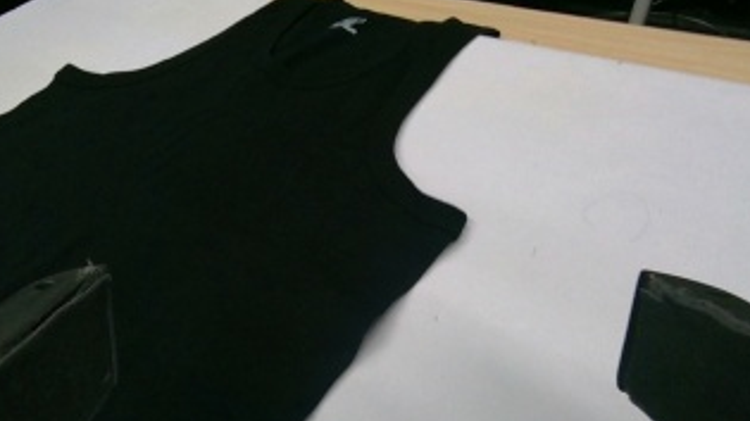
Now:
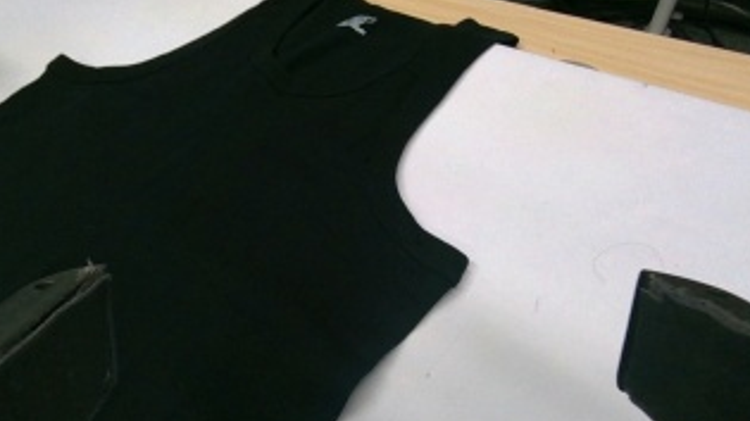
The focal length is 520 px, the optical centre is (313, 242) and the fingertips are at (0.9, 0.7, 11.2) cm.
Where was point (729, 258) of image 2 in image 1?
[710, 201]
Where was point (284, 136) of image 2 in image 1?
[286, 122]
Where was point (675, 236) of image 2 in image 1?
[658, 186]
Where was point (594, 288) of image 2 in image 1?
[586, 235]
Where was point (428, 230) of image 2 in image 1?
[427, 193]
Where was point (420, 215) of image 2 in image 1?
[418, 180]
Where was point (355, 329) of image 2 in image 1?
[364, 281]
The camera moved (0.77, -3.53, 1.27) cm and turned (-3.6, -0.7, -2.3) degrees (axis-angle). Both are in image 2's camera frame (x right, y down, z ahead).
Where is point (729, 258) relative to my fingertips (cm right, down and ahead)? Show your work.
Same point in image 1: (710, 201)
Lens distortion: small
Without the rotation = (710, 201) rotated by (3.6, 0.7, 2.3) degrees = (725, 184)
Shift in y = 184 − 258 = -74 px
Pixels from centre = 184 − 242 = -58 px
Depth = (focal length × move down − pixels from centre × move ahead) / shift = (520 × (-3.53) − (-58) × 1.27) / (-74) = (-1835.6 − (-73.66)) / (-74) = -1761.94 / (-74) = 23.8 cm
Right of the camera ≈ 19.3 cm
Down from the camera ≈ 0.7 cm
Offset = (right, down, depth) − fingertips = (19.3, 0.7, 23.8) − (0.9, 0.7, 11.2) = (18.4, 0.0, 12.6) cm
Is that point where the fingertips would close? no
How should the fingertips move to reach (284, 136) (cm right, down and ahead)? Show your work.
Same point in image 1: (286, 122)
Lens distortion: small
Without the rotation = (286, 122) rotated by (3.6, 0.7, 2.3) degrees = (298, 86)
Shift in y = 86 − 136 = -50 px
Pixels from centre = 86 − 242 = -156 px
Depth = (focal length × move down − pixels from centre × move ahead) / shift = (520 × (-3.53) − (-156) × 1.27) / (-50) = (-1835.6 − (-198.12)) / (-50) = -1637.48 / (-50) = 32.7 cm
Right of the camera = (x − centre x) × depth / focal length = (284 − 313) × 32.7 / 520 = -1.8 cm
Down from the camera = (y − centre y) × depth / focal length = (136 − 242) × 32.7 / 520 = -6.7 cm
Offset = (right, down, depth) − fingertips = (-1.8, -6.7, 32.7) − (0.9, 0.7, 11.2) = (-2.7, -7.4, 21.5) cm
Is that point where the fingertips would close? no
